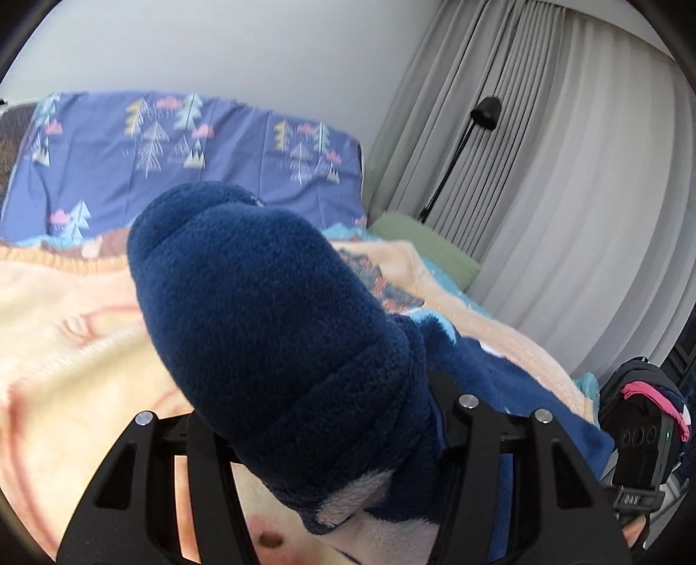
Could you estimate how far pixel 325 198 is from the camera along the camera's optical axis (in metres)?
1.090

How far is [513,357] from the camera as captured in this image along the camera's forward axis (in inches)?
19.34

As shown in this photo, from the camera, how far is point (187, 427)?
0.197 ft

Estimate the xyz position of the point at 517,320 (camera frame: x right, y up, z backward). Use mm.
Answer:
(776, -172, -1033)

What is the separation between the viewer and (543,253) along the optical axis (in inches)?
36.34

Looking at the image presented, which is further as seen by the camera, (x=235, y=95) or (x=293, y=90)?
(x=293, y=90)

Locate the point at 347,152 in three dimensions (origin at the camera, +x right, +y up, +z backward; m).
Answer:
(0.007, 0.615, -1.167)

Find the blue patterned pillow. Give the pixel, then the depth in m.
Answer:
(182,161), 0.690 m

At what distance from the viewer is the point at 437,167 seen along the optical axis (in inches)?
49.40

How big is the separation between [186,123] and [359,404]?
984 millimetres

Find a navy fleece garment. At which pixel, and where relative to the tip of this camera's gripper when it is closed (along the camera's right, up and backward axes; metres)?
(278, 330), offset (-0.013, 0.025, 0.078)

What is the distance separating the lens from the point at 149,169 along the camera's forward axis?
61.7 centimetres

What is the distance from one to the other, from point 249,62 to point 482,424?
1.235 metres

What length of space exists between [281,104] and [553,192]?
1243 mm

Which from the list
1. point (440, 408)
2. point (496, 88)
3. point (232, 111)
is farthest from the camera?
point (496, 88)

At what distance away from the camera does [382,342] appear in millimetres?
66

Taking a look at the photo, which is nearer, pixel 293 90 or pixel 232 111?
pixel 232 111

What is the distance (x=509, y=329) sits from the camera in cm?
64.7

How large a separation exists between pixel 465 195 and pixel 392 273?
71.5cm
